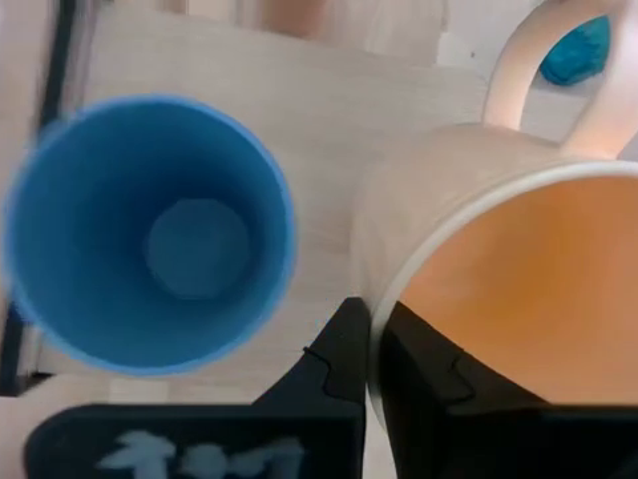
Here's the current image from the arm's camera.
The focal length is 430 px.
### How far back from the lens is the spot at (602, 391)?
approx. 126 millimeters

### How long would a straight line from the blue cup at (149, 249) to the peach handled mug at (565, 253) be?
approx. 188 millimeters

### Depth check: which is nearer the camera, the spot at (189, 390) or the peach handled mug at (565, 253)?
the peach handled mug at (565, 253)

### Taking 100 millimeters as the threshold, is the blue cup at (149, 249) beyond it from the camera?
yes

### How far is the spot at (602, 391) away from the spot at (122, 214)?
approx. 186 millimeters

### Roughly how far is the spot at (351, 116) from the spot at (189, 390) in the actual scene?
approx. 174 millimeters

